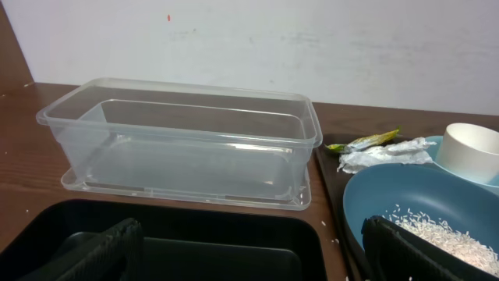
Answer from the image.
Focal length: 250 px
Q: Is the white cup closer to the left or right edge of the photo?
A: Right.
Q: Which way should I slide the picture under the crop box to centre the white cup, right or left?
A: Left.
